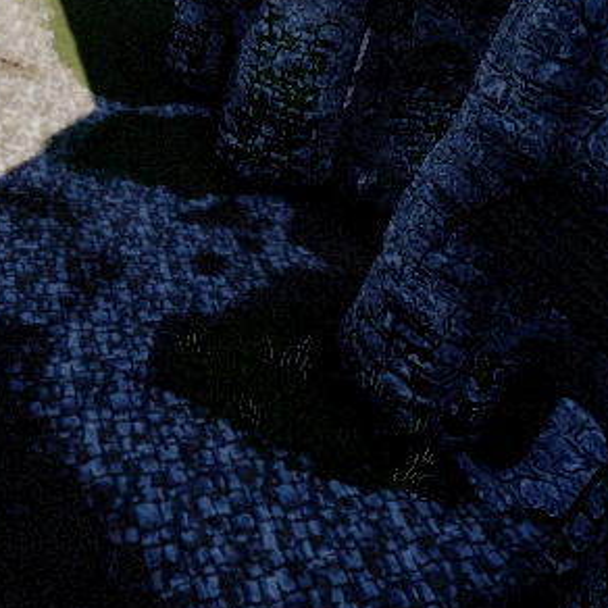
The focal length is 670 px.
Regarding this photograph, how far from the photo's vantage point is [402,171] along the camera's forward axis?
79.4ft

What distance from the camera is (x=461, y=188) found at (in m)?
13.5

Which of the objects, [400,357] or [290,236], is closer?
[400,357]

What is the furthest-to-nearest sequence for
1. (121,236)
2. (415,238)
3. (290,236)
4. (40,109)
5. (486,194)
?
(40,109) → (290,236) → (121,236) → (415,238) → (486,194)

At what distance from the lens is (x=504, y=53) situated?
12.4m

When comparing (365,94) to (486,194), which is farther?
(365,94)

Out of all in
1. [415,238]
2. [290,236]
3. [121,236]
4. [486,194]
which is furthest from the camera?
[290,236]

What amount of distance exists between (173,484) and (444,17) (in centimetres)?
1519

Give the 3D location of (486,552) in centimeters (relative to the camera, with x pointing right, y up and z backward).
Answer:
(339, -469, -1358)

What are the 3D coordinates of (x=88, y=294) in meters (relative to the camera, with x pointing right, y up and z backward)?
(-5.45, 0.26, -16.25)

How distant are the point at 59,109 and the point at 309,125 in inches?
371

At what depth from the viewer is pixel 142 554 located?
11.4 metres

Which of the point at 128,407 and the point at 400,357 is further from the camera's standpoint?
the point at 400,357

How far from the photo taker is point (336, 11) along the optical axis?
2087 centimetres

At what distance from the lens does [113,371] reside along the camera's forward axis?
47.4 feet

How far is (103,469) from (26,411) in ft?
6.92

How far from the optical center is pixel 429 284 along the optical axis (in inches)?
565

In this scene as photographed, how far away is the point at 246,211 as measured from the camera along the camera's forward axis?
21.7 m

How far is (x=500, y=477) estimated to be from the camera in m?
15.3

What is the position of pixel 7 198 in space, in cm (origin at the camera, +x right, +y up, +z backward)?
(-852, 302, -1811)

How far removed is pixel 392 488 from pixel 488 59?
28.7 ft

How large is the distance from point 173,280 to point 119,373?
3985 millimetres

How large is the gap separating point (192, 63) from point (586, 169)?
69.5 ft
